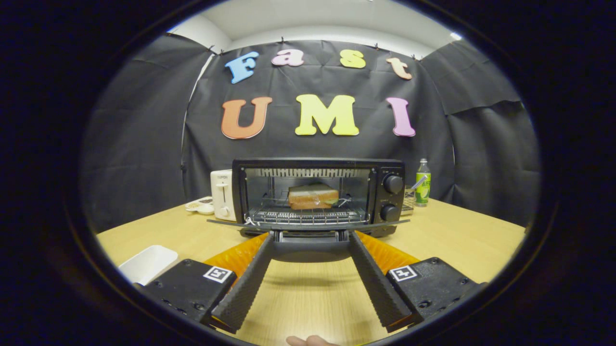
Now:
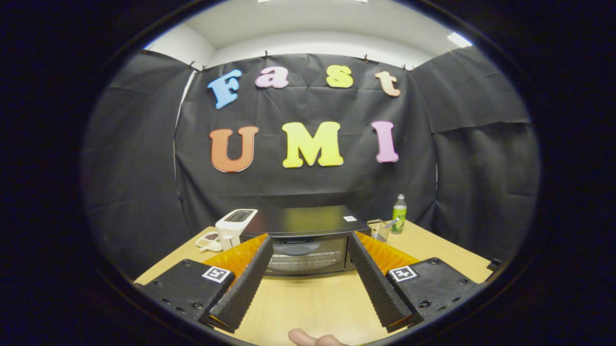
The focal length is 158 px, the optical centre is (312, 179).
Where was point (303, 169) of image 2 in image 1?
[317, 137]
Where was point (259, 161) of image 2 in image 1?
[271, 128]
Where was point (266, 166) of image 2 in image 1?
[277, 133]
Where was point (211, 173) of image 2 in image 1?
[220, 140]
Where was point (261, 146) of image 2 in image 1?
[273, 114]
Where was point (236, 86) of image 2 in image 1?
[252, 65]
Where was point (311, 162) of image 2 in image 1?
[325, 130]
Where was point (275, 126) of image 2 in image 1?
[289, 97]
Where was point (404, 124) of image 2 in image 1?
[418, 104]
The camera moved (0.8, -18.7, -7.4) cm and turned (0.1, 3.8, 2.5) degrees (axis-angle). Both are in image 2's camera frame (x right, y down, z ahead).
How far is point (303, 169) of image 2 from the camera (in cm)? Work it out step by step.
Same point in image 1: (317, 137)
Lens distortion: too large to triangulate
Estimated depth ≈ 87.5 cm
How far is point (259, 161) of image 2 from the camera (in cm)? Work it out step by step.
Same point in image 1: (271, 128)
Lens distortion: too large to triangulate
Estimated depth ≈ 85.1 cm
